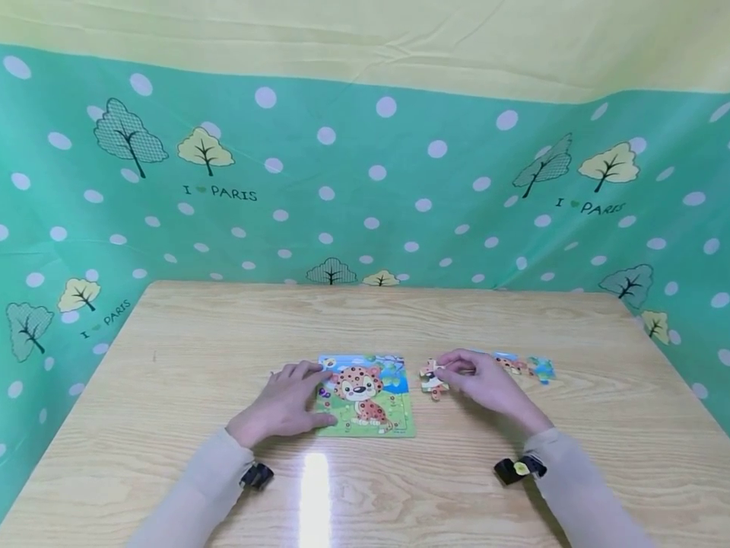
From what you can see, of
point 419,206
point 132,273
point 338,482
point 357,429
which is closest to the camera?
point 338,482

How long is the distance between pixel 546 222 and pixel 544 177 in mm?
100

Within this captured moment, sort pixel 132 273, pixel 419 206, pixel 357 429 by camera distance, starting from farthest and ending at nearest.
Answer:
pixel 132 273, pixel 419 206, pixel 357 429

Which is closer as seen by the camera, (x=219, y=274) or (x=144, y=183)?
(x=144, y=183)

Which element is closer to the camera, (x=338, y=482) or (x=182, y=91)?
(x=182, y=91)

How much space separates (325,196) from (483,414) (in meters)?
0.45

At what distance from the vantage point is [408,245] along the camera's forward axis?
0.66 metres

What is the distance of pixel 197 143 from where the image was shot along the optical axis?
47.8cm

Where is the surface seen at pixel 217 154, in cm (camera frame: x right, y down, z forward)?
(-21.2, -19.0, 49.3)

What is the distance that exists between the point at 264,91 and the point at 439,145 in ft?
0.81

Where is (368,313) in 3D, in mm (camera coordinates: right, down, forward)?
(5, 87, 713)

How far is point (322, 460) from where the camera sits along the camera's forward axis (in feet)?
1.61

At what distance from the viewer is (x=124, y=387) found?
1.802 ft

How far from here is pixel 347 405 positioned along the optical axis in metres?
0.56

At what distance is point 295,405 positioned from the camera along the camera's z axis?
0.47 meters

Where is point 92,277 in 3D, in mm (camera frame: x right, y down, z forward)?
(-497, 6, 603)

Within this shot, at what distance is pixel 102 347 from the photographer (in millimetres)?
641

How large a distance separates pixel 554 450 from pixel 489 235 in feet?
1.25

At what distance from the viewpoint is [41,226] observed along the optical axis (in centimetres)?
50.6

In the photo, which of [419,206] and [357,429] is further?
[419,206]

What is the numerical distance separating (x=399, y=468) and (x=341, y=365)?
19.0cm

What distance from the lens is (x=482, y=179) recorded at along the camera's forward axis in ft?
1.78

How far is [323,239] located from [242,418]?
1.145 feet
